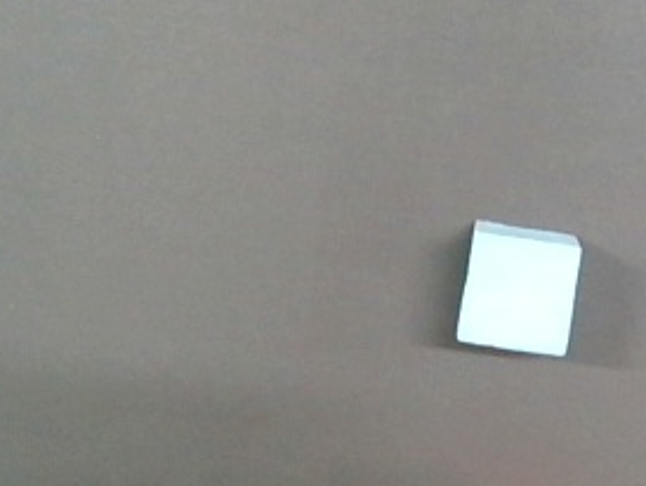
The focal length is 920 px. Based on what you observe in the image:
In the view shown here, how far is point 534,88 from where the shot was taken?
1.705 ft

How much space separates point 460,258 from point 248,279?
12.9cm

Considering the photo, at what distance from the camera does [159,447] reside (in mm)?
591

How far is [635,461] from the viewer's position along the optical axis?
0.528m

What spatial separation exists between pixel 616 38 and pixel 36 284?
0.378 metres

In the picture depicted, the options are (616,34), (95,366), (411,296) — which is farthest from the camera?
(95,366)

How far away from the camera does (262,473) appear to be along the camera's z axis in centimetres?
57.8

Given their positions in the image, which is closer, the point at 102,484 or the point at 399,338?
the point at 399,338

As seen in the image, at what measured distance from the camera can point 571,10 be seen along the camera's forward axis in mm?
511

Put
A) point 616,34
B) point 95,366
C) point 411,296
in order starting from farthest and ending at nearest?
point 95,366, point 411,296, point 616,34

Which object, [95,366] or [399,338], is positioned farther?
[95,366]

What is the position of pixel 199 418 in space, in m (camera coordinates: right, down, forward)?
(-0.077, 0.111, 0.583)

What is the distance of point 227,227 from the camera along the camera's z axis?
1.856 ft

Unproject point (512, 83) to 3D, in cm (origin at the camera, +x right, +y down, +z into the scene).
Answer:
(10.9, -9.0, 52.2)

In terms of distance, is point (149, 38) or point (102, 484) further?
point (102, 484)

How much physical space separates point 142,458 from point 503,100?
1.040 ft

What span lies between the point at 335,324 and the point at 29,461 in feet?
0.733

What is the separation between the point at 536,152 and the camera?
0.523m

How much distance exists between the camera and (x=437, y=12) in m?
0.527

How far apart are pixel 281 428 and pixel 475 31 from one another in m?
0.265

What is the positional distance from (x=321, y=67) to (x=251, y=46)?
0.043m

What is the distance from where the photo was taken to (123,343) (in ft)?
1.929

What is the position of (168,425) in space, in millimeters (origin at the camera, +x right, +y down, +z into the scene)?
(-96, 116, 588)
